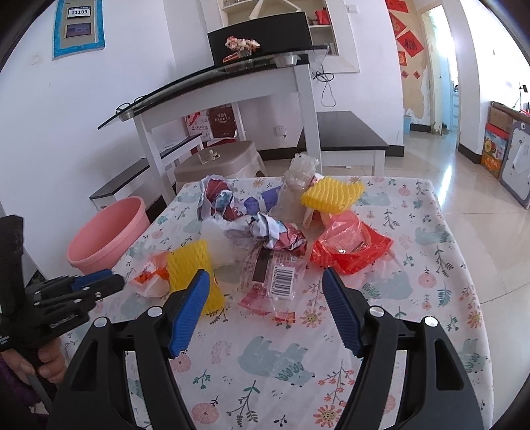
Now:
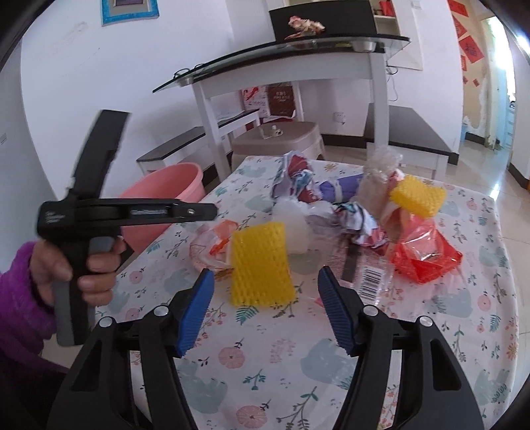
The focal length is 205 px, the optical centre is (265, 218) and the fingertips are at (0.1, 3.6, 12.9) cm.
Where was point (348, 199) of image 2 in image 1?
[269, 209]
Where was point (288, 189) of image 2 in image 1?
[209, 209]
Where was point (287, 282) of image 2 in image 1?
[215, 292]
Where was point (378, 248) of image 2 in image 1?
[295, 249]
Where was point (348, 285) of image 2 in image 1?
[261, 285]
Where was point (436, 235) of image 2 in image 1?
[362, 227]
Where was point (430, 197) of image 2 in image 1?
[342, 193]
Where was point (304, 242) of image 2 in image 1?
[229, 255]
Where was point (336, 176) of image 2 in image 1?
[262, 190]
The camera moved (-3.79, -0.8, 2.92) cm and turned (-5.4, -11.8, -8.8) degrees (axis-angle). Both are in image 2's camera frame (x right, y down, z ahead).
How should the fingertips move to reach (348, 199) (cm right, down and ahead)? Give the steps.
Match in image 1: (269, 209)
Lens distortion: too large to triangulate
Depth ≈ 26.0 cm
Right of the camera ≈ 11.2 cm
Down from the camera ≈ -2.6 cm
From the fingertips = (right, down, depth) − fingertips = (11.2, -2.6, 26.0) − (0.1, 3.6, 12.9) = (11.1, -6.2, 13.1) cm
If I closed now, would that point be between the fingertips? no
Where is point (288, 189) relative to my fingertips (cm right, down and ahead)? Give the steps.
Match in image 1: (209, 209)
Lens distortion: too large to triangulate
Depth ≈ 21.4 cm
Right of the camera = (x − centre x) × depth ÷ focal length = (288 − 265) × 21.4 ÷ 205 = 2.4 cm
Down from the camera = (y − centre y) × depth ÷ focal length = (189 − 218) × 21.4 ÷ 205 = -3.0 cm
From the fingertips = (right, down, depth) − fingertips = (2.4, -3.0, 21.4) − (0.1, 3.6, 12.9) = (2.3, -6.6, 8.5) cm
If I closed now, would that point be between the fingertips? no
